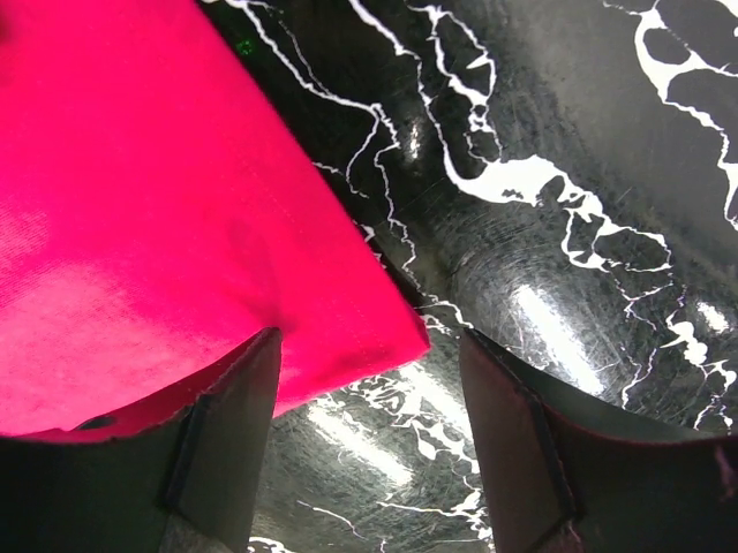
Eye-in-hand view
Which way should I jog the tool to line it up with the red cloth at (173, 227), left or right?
left

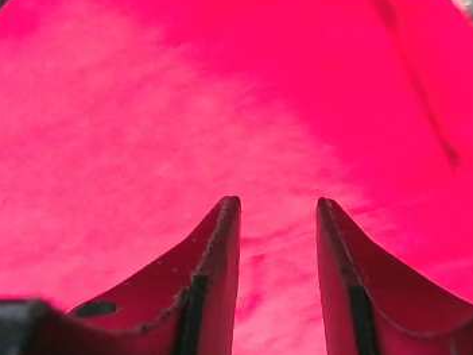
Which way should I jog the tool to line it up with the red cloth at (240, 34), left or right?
left

